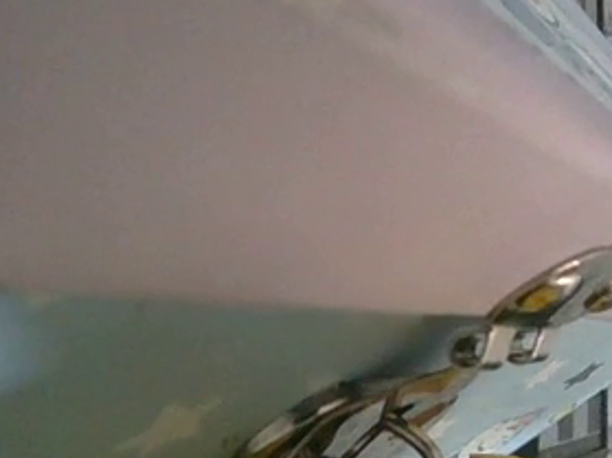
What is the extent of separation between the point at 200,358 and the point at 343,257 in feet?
0.039

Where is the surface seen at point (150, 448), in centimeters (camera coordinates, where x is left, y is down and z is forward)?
(1.1, 1.6, 6.5)

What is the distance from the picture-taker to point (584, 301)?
0.239ft

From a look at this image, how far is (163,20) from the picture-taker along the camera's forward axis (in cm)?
3.8

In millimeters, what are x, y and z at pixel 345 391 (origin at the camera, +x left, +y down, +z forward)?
(-3, 13, 72)

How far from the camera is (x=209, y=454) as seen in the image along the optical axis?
71 millimetres

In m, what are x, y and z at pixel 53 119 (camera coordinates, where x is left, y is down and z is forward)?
(0.011, -0.005, 0.039)

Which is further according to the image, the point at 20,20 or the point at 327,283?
the point at 327,283

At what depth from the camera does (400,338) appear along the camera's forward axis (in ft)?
0.221

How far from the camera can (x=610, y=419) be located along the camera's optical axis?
64.1cm

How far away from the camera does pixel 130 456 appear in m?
0.065

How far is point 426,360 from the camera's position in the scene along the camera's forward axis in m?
0.073

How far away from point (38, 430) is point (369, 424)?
2.9cm

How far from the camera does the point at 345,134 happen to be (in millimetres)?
47

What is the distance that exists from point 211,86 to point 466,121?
0.016 m

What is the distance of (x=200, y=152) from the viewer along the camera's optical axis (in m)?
0.044

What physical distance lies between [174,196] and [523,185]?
0.081 feet

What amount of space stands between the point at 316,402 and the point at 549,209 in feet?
0.082

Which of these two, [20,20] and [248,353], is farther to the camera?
[248,353]
